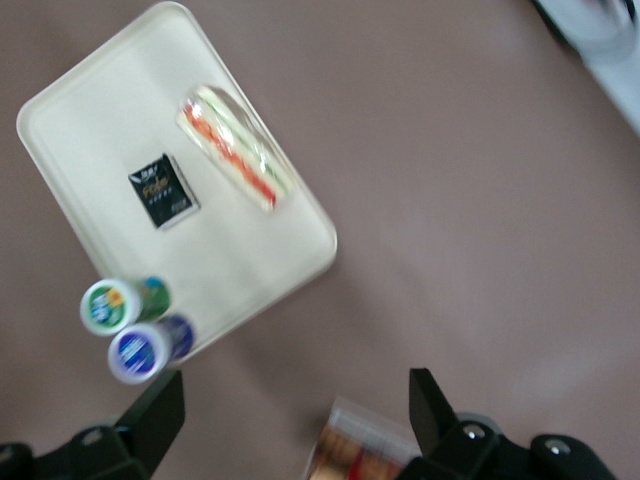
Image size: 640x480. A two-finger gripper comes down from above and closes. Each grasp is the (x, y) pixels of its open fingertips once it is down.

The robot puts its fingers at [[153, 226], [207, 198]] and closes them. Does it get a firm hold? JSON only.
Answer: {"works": true}

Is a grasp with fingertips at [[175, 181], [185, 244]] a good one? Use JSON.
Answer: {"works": false, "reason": "finger_hits_object"}

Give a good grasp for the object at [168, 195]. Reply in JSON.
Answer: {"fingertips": [[142, 209], [197, 177]]}

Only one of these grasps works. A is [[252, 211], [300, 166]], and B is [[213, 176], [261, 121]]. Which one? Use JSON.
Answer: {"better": "B", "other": "slips"}

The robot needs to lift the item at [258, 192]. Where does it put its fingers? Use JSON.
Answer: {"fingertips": [[212, 173], [261, 125]]}

